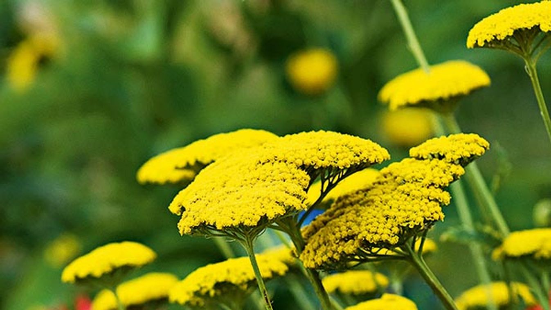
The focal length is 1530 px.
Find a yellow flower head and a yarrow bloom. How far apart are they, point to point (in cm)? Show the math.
Yellow flower head: at (268, 180), depth: about 77.9 cm
Yarrow bloom: at (386, 209), depth: about 78.0 cm
Offset in the image plane: about 6.2 cm
Depth offset = 78.0 - 77.9 = 0.1 cm
Total distance = sqrt(offset in the image plane^2 + depth offset^2) = sqrt(6.2^2 + 0.1^2) = 6.2 cm
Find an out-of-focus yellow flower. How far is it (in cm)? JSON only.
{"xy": [433, 85], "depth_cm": 96.4}
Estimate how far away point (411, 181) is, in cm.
80.0
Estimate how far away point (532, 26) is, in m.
0.81
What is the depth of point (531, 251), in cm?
88.6
